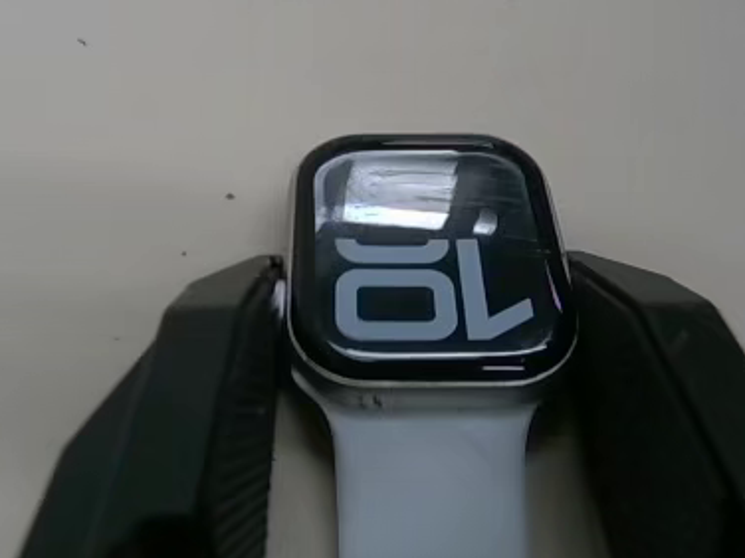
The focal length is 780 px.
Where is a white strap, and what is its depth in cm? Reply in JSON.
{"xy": [430, 481], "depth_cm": 8.3}
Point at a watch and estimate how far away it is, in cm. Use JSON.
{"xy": [430, 303], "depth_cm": 8.8}
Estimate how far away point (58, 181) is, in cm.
11.2
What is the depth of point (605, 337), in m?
0.08
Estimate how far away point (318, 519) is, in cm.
8.8
